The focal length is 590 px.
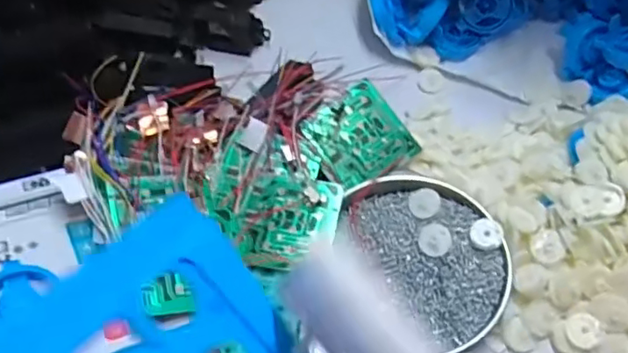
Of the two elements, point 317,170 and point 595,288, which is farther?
point 317,170

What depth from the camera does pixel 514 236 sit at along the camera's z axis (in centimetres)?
39.7

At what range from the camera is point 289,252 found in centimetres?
40.1

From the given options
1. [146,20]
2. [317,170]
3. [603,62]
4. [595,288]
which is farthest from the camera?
[146,20]

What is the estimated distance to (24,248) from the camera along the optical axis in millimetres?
387

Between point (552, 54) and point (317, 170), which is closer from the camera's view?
point (317, 170)

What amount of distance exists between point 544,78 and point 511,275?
21.5cm

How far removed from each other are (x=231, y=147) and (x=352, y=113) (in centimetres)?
9.5

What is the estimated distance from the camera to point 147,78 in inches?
19.26

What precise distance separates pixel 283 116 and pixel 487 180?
0.163 m

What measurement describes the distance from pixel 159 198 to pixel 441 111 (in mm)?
245

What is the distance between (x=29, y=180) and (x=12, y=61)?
5.78 inches

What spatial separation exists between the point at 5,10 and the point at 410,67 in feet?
1.156

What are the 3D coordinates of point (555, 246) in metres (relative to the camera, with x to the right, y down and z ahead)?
(0.164, 0.047, 0.387)

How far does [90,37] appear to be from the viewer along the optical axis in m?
0.527

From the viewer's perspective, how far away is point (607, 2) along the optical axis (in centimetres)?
49.9

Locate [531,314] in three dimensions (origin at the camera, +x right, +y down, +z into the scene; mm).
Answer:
(146, 93, 384)

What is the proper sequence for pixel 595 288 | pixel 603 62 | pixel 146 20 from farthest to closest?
pixel 146 20
pixel 603 62
pixel 595 288

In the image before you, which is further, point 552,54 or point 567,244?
point 552,54

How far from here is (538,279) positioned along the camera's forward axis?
387 mm

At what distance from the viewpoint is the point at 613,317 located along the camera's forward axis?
1.208 ft

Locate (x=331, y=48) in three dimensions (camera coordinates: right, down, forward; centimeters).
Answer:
(1.7, -12.1, 55.9)

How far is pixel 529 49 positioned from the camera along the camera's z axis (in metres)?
0.539
